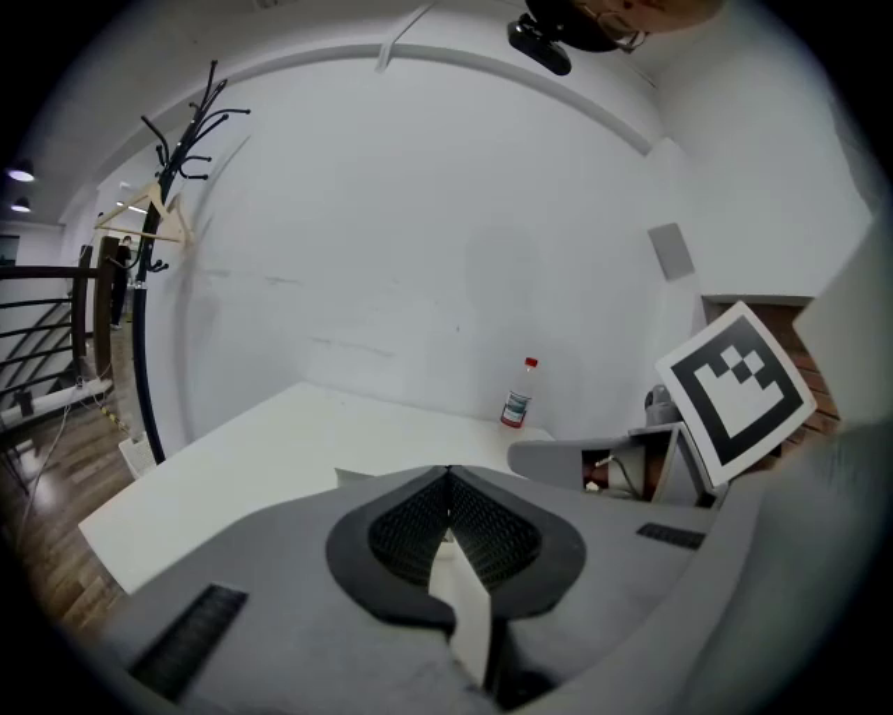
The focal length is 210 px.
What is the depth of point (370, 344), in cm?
59.8
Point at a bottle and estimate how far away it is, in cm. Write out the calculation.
Location: (516, 408)
Edges: (509, 426), (532, 357)
Size in the image = sqrt((532 - 509)**2 + (426 - 357)**2) = 73 px
Real size ~ 20.0 cm
Distance = focal length * real size / size in the image = 210 * 20.0 / 73 = 57.5 cm
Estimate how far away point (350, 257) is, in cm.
55.7
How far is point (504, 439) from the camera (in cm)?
56.4
